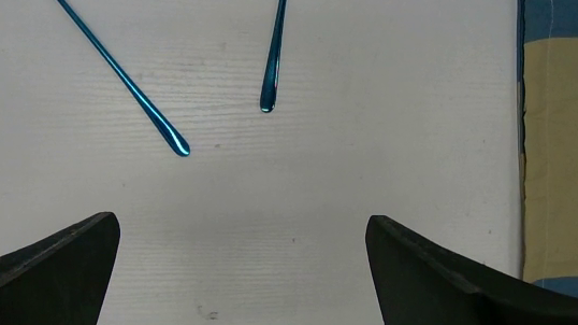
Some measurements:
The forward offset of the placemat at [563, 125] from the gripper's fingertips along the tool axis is 16 centimeters.
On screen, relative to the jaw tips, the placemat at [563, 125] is higher.
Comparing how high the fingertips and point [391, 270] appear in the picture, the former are higher.
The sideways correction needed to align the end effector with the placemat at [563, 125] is 25 centimeters to the right.
